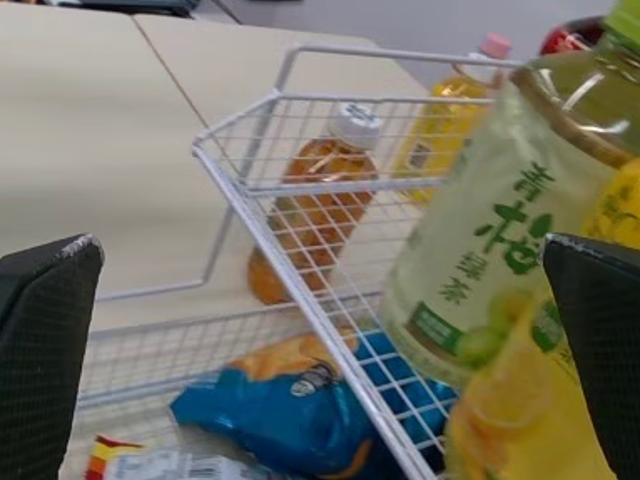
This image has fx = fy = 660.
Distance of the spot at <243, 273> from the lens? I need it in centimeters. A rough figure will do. 49 centimeters
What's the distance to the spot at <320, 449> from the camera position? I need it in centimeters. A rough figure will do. 28 centimeters
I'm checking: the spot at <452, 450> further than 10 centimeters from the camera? yes
